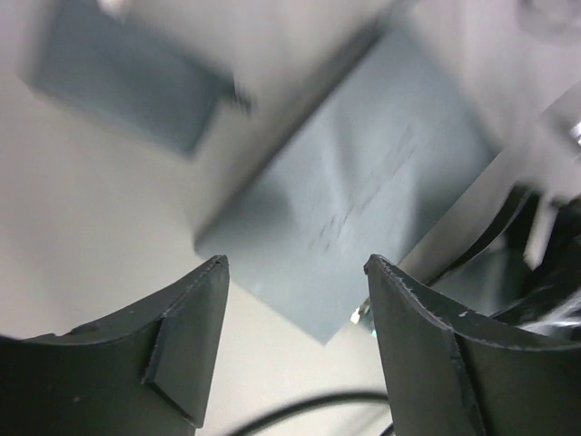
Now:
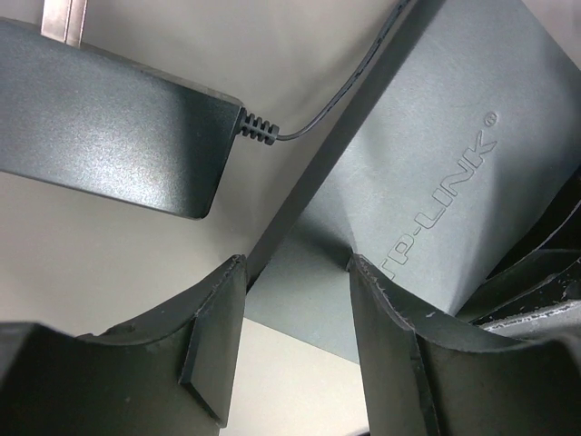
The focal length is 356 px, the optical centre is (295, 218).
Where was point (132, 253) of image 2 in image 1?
[123, 191]
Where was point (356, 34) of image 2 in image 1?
[321, 43]
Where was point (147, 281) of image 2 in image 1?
[131, 217]
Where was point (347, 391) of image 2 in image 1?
[292, 353]
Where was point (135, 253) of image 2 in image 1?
[126, 191]
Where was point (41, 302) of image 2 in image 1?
[35, 223]
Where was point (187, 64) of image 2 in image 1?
[193, 44]
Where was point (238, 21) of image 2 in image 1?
[235, 19]
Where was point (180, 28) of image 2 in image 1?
[191, 17]
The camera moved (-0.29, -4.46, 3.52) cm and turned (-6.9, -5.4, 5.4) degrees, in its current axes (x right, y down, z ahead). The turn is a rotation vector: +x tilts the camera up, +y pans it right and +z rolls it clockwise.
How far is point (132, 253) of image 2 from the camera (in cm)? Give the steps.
Match in image 1: (123, 191)
Lens distortion: small
Corrected for the turn = (123, 191) rotated by (6.9, 5.4, -5.4) degrees = (157, 164)
Parallax in y = 164 - 253 = -89 px
Pixels from centre = 164 - 218 = -54 px
Depth = (focal length · move down - pixels from centre · move ahead) / parallax = (356 · (-4.46) - (-54) · 3.52) / (-89) = (-1587.76 - (-190.08)) / (-89) = -1397.68 / (-89) = 15.7 cm
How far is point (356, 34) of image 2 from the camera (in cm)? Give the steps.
Match in image 1: (321, 43)
Lens distortion: small
Corrected for the turn = (321, 43) rotated by (6.9, 5.4, -5.4) degrees = (338, -19)
Parallax in y = -19 - 34 = -53 px
Pixels from centre = -19 - 218 = -237 px
Depth = (focal length · move down - pixels from centre · move ahead) / parallax = (356 · (-4.46) - (-237) · 3.52) / (-53) = (-1587.76 - (-834.24)) / (-53) = -753.52 / (-53) = 14.2 cm
